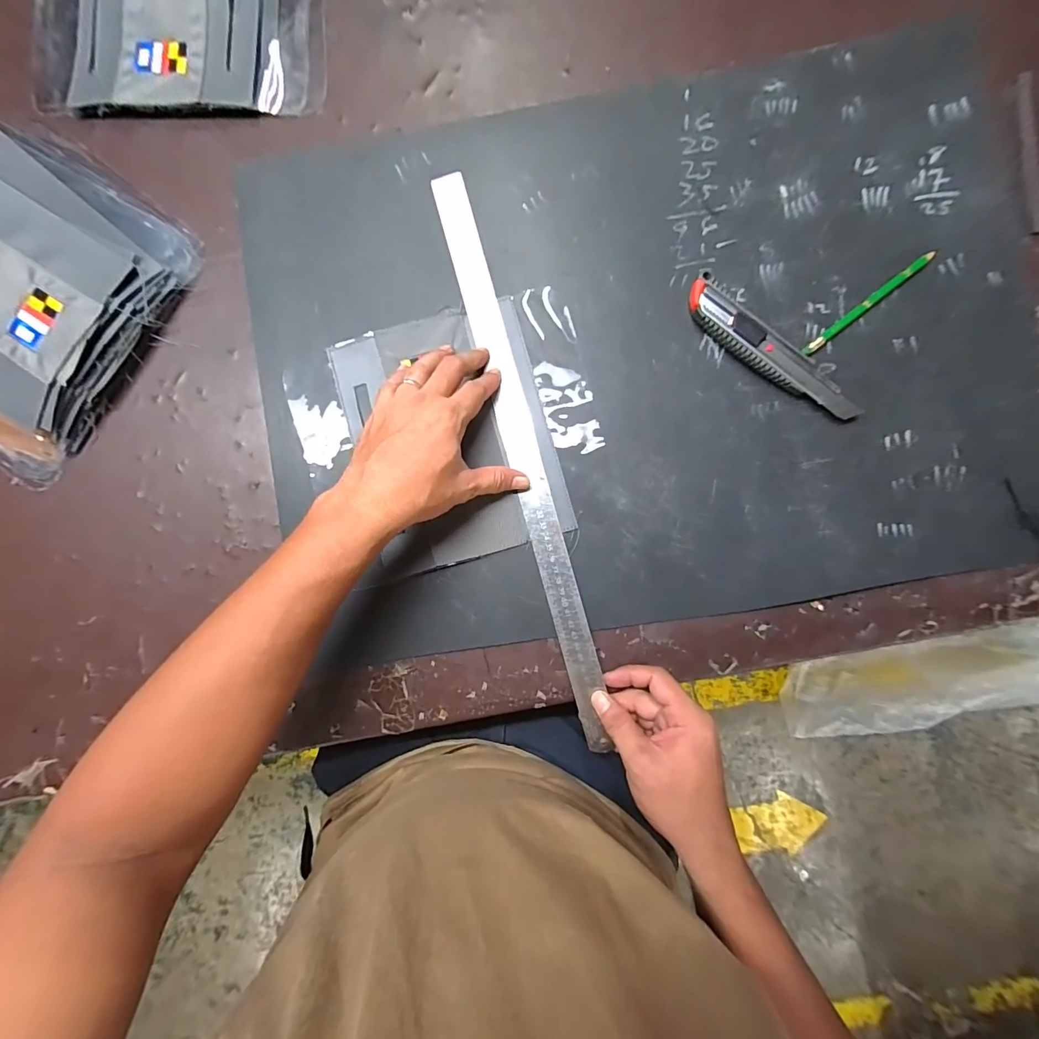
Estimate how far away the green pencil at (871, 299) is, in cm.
37.4
